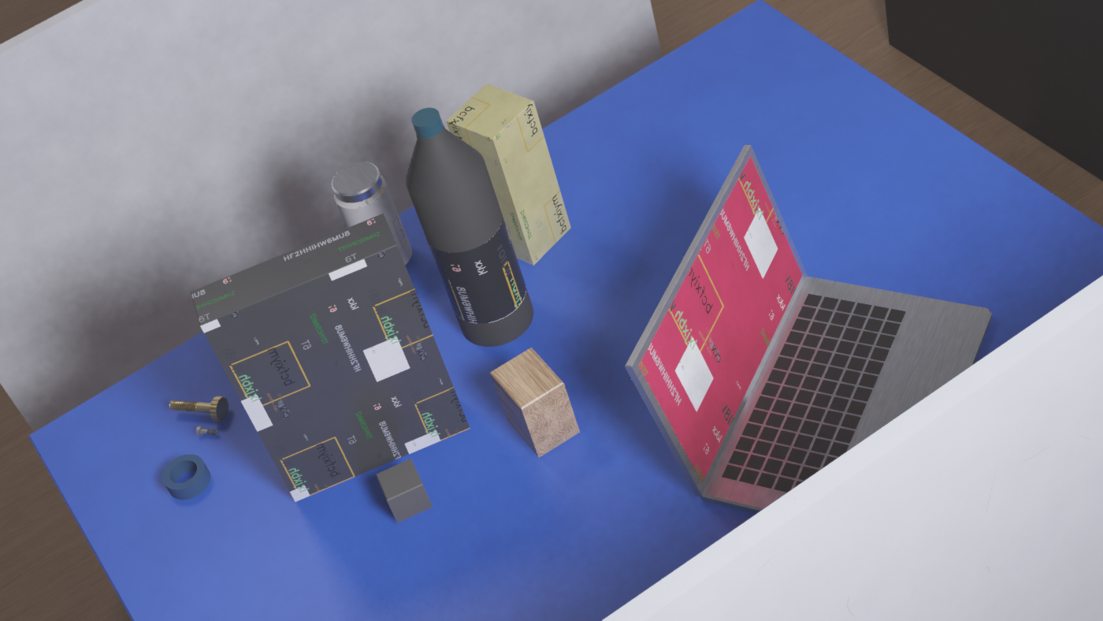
Is the camera more than 2.6 m away from the laptop at x=782, y=354?
Options: No | Yes
No
In three-dimensional space, how far apart are the laptop at x=782, y=354 and the bottle at x=466, y=234?
Options: 0.9 m | 0.6 m | 0.4 m
0.4 m
What's the camera depth reading for the point at x=749, y=263?
Options: 3.2 m | 1.8 m
1.8 m
Estimate the distance that separates the bolt at x=213, y=407 and the point at x=85, y=541.
Options: 0.9 m | 1.4 m
0.9 m
Depth estimate for the bolt at x=213, y=407, please.
Options: 2.0 m | 1.1 m
2.0 m
How far away does the point at x=406, y=201 sit from the point where this was shot?
Options: 4.7 m | 2.6 m
2.6 m
